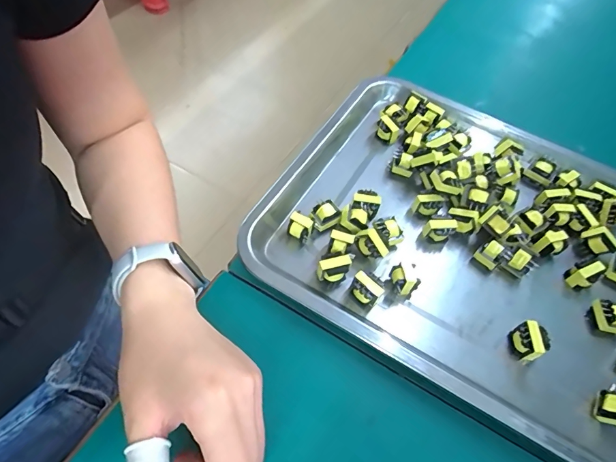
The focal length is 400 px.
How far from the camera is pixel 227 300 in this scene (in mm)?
322

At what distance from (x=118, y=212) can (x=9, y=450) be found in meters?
0.21

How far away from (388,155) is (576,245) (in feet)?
0.63

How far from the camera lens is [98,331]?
1.224ft

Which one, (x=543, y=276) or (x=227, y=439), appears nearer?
(x=227, y=439)

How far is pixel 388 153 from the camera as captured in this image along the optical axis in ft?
1.38

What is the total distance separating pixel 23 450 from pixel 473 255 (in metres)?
0.41

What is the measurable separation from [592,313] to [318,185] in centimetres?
25.7

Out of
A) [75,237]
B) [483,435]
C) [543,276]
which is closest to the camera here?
[483,435]

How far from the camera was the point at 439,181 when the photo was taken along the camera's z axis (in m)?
0.35

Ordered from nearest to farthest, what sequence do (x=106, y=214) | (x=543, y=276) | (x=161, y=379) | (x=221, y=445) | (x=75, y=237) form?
(x=221, y=445), (x=161, y=379), (x=106, y=214), (x=543, y=276), (x=75, y=237)

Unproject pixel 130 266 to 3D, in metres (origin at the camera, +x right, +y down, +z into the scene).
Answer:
(-0.121, 0.024, 0.268)

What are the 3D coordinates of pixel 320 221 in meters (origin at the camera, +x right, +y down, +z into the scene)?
(0.011, -0.009, 0.343)

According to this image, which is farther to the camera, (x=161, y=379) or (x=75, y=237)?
(x=75, y=237)

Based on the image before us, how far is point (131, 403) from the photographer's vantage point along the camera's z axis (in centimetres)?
22.0

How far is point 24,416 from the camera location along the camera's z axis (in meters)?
0.32

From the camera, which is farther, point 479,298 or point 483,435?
point 479,298

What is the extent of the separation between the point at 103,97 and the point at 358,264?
0.811 ft

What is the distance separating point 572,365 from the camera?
0.31 m

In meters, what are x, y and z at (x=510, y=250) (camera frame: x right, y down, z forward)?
(0.171, 0.016, 0.340)

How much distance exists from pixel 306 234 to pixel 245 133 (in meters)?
1.95

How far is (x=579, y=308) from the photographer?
338 mm

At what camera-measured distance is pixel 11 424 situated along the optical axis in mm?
318
